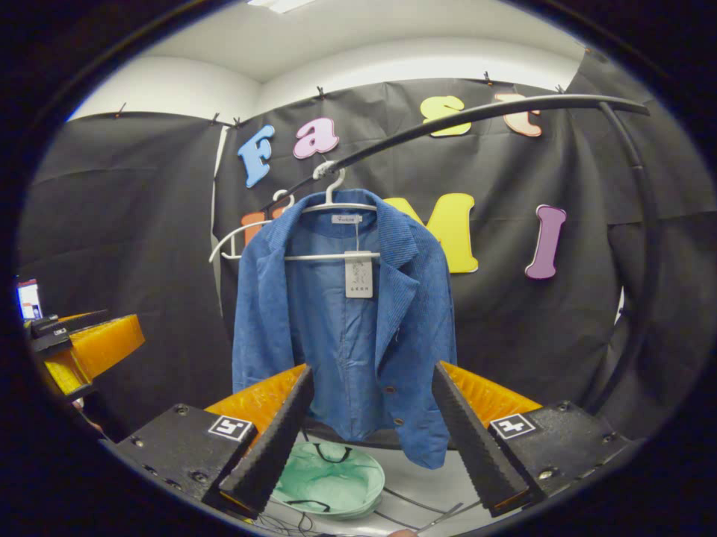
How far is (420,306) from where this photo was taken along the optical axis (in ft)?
1.144

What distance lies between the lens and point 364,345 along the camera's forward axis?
41.0 cm

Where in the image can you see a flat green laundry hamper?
[328, 478]

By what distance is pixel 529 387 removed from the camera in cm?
75.6

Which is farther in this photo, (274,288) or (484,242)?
(484,242)

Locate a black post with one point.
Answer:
[653,239]

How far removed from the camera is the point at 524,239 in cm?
70.4

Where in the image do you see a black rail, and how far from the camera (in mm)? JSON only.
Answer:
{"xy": [473, 115], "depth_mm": 184}

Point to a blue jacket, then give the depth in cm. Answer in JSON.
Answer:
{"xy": [346, 328], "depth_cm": 42.6}

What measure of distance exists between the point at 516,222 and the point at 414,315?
2.136ft

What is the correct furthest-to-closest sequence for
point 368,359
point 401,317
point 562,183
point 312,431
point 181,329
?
point 312,431 > point 181,329 > point 562,183 > point 368,359 > point 401,317

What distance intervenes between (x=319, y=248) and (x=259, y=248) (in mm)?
108

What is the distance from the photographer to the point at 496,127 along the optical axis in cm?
65.6

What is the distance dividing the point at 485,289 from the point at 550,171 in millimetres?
610

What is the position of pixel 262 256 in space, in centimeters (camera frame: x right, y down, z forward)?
(-16.8, -2.4, 39.4)

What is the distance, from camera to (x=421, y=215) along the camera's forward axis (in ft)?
2.550

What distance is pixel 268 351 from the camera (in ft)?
1.293

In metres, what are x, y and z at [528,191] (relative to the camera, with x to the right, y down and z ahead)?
(0.617, -0.329, 0.671)

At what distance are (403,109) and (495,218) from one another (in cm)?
60.1

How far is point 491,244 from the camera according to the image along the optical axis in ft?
2.423

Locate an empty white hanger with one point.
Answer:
(241, 236)

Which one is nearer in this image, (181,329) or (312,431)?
(181,329)
